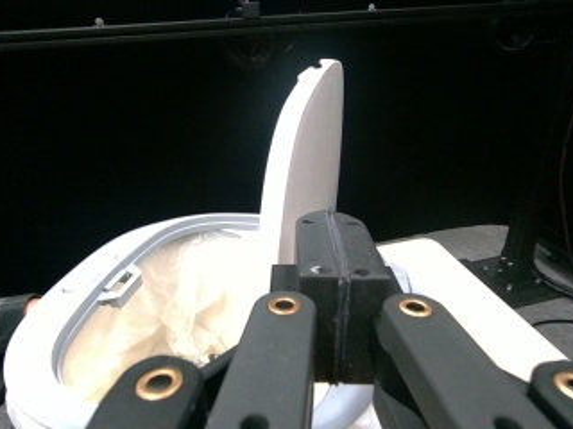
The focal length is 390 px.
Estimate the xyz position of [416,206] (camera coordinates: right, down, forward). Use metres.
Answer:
(0.528, -0.033, 1.582)

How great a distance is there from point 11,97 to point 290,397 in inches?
50.31

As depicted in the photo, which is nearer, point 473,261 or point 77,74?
point 77,74

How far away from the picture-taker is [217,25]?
97.6 cm

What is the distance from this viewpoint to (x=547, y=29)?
1279 mm

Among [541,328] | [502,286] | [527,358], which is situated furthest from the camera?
[502,286]

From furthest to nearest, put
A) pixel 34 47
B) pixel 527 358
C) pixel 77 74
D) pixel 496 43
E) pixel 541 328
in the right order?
pixel 541 328
pixel 496 43
pixel 77 74
pixel 34 47
pixel 527 358

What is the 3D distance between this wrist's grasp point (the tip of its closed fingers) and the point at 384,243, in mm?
1567

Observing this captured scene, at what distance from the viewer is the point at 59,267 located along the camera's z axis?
1330mm

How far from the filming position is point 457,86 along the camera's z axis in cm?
133.1

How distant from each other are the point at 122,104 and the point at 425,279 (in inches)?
36.84

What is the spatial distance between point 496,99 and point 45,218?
62.68 inches

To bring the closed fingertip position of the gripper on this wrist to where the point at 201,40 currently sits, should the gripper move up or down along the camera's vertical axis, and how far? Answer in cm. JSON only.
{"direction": "up", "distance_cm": 47.7}

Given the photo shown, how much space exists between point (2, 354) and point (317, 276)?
553 millimetres

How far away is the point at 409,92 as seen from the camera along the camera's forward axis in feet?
4.261

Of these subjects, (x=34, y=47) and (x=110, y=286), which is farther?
(x=34, y=47)

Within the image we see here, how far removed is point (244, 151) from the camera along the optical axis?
124.8 cm

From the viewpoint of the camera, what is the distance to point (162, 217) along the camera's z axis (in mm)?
1306

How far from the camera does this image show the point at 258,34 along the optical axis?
3.343ft

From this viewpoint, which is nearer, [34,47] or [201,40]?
[34,47]

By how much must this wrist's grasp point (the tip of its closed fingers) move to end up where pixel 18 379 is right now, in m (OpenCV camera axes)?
(-0.137, 0.073, 0.072)

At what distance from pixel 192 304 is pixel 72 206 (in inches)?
43.33

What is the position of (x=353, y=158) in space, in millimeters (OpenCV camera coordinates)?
(238, -200, 1381)

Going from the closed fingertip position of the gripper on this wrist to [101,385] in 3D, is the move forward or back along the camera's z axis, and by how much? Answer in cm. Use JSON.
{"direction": "forward", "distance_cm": 12.3}

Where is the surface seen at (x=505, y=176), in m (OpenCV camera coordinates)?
(0.903, -0.158, 1.592)

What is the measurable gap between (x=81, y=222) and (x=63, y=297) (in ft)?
3.799

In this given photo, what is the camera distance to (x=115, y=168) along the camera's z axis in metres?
1.192
